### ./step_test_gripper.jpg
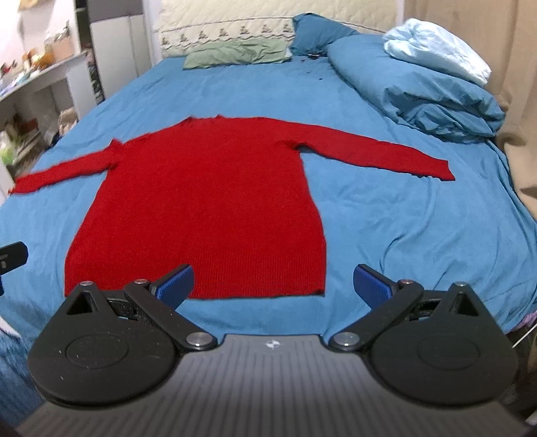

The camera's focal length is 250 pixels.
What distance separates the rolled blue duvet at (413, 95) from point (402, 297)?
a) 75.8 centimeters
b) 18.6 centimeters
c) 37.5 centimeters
a) 75.8 centimeters
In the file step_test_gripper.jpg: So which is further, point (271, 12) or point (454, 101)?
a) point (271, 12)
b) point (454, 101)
a) point (271, 12)
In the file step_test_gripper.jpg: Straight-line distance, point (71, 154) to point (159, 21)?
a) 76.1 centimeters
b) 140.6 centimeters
b) 140.6 centimeters
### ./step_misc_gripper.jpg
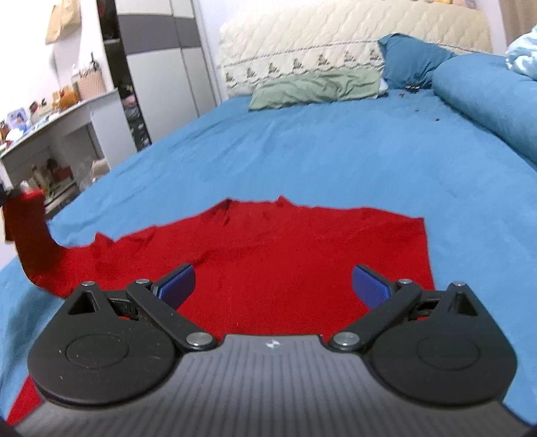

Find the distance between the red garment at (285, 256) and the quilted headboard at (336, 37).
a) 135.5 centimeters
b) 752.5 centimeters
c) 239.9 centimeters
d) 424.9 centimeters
a) 135.5 centimeters
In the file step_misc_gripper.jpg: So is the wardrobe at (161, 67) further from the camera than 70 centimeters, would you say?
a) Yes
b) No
a) Yes
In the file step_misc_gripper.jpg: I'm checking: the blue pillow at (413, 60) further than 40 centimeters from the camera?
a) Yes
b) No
a) Yes
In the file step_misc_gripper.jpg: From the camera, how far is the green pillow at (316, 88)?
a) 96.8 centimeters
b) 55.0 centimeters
a) 96.8 centimeters
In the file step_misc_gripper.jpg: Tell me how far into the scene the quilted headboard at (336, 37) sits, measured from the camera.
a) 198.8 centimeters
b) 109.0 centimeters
b) 109.0 centimeters
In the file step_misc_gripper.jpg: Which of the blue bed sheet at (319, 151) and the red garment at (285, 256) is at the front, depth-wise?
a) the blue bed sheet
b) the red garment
b) the red garment
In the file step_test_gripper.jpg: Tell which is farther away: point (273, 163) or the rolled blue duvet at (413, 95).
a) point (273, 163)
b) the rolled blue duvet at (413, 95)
b) the rolled blue duvet at (413, 95)
